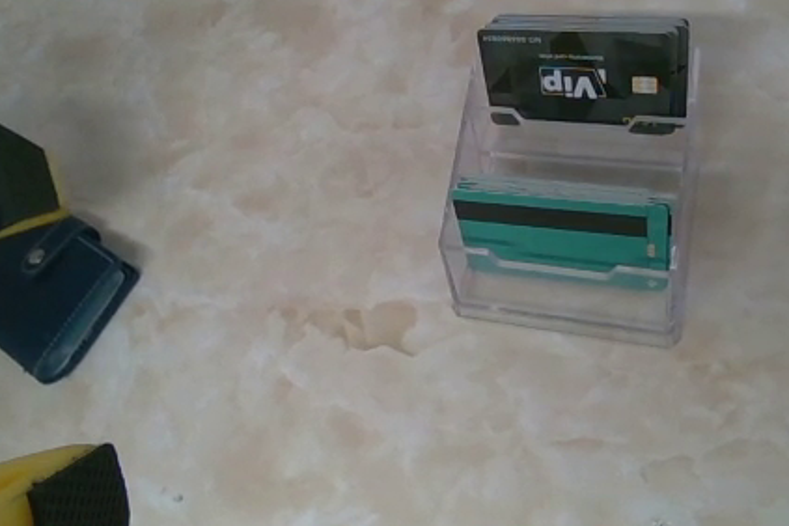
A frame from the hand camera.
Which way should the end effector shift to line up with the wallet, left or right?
Left.
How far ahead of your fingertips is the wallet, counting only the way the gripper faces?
278 millimeters.
